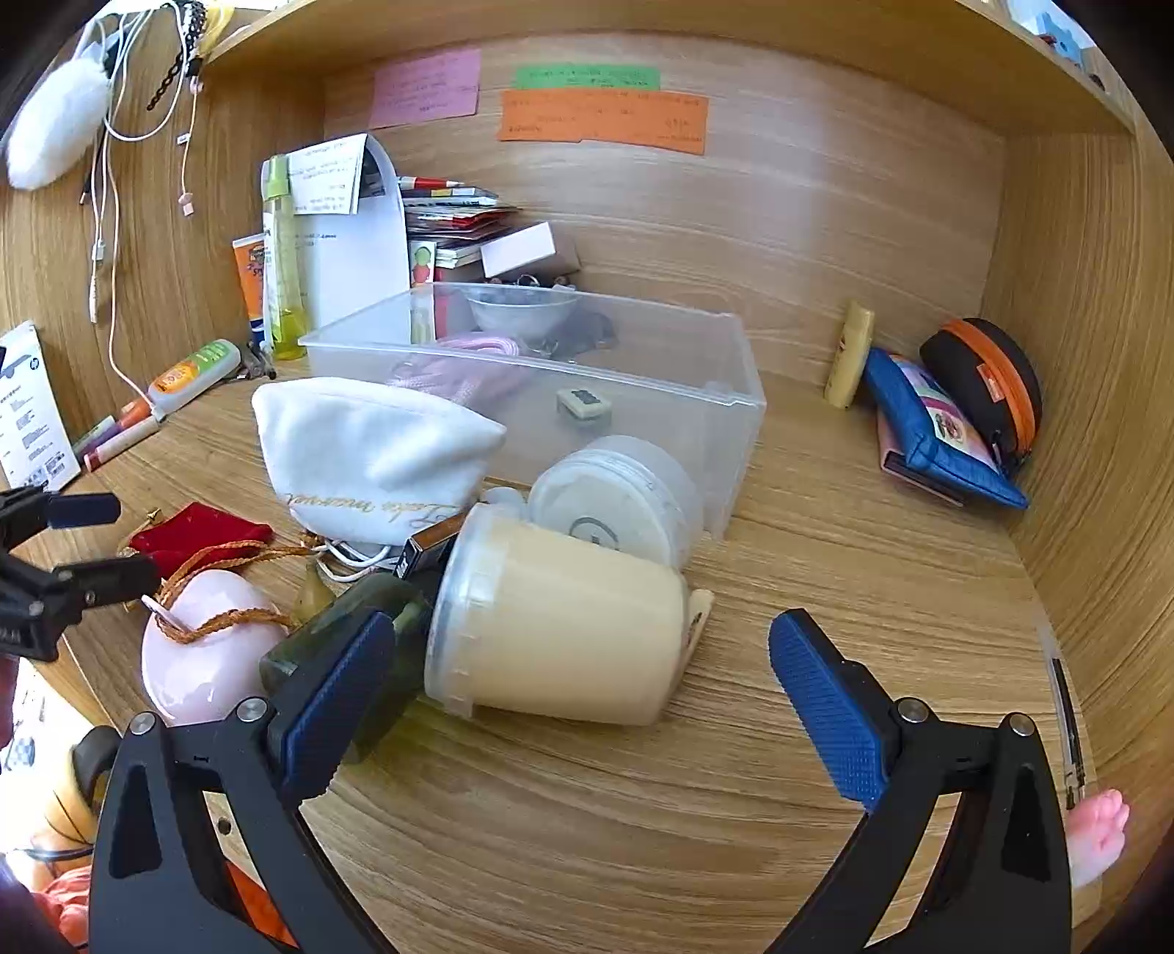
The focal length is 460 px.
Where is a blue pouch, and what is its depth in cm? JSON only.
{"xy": [940, 434], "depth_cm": 23.7}
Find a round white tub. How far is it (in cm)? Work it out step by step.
Position in the image: (613, 500)
Edges: (548, 469), (699, 517)
Apparent size = √((699 − 548)² + (517 − 469)²) = 158 px
True size ≈ 5.9 cm
Depth = focal length × true size ÷ apparent size = 460 × 5.9 ÷ 158 = 17.2 cm
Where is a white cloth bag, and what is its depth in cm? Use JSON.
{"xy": [367, 456], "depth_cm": 16.7}
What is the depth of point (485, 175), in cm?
39.5
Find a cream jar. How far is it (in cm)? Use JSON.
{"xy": [566, 624], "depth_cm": 11.6}
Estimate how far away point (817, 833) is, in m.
0.103
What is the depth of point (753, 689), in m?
0.155
